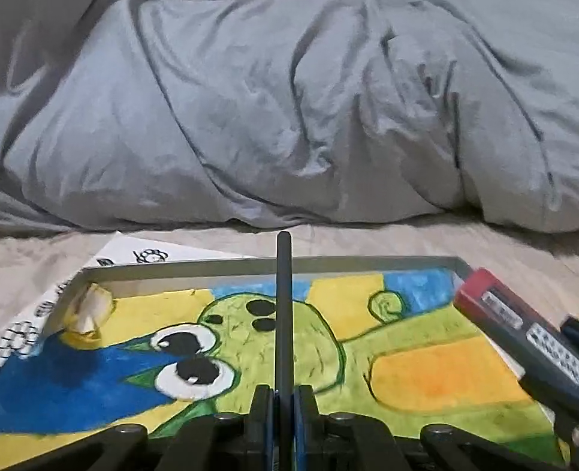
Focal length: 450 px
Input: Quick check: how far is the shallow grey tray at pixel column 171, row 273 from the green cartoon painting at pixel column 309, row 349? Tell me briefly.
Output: Looks like 14.6 cm.
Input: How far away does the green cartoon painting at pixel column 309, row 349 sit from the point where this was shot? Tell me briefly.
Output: Maybe 32.7 cm.
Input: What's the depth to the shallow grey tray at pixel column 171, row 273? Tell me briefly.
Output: Looks like 39.1 cm.
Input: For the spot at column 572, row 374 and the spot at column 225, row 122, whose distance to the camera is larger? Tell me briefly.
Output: Farther: the spot at column 225, row 122
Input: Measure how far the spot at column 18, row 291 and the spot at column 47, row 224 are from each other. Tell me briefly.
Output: Close to 16.6 cm.
